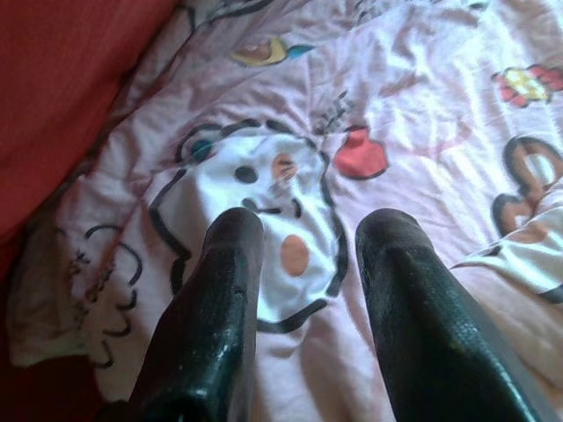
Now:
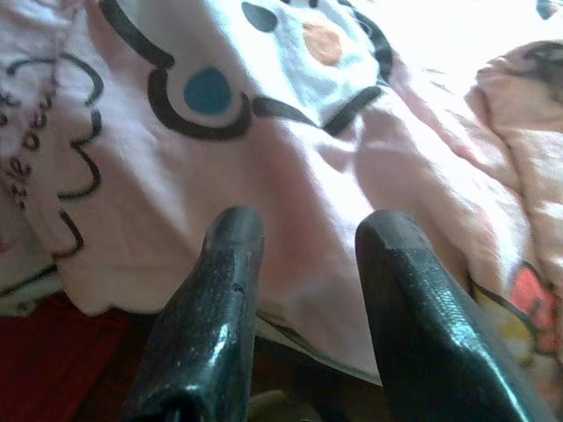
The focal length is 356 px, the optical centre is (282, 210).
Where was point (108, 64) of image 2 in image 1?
[148, 251]
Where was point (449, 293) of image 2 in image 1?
on the gripper
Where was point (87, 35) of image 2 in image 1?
[138, 229]
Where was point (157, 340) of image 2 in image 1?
on the gripper
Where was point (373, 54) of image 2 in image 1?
[335, 259]
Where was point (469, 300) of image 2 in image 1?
on the gripper
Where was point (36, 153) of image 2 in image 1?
[94, 304]
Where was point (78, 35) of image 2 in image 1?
[132, 229]
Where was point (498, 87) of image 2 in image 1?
hidden
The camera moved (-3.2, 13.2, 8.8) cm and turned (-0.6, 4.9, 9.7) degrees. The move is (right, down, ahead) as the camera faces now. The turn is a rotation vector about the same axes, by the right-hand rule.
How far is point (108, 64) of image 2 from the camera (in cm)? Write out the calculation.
Same point in image 1: (148, 251)
Lens distortion: small
Without the rotation = (148, 251) rotated by (0.6, -4.9, -9.7) degrees = (121, 274)
Parallax in y = 274 - 64 = 210 px
Pixels from centre = 274 - 210 = 64 px
Depth = (focal length × move down - pixels from centre × move ahead) / parallax = (356 × 13.2 - 64 × 8.8) / 210 = (4699.2 - 563.2) / 210 = 4136 / 210 = 19.7 cm
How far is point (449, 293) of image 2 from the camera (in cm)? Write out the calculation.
Same point in image 1: it moves with the camera, so can't triangulate
Estimated depth ≈ 6.1 cm
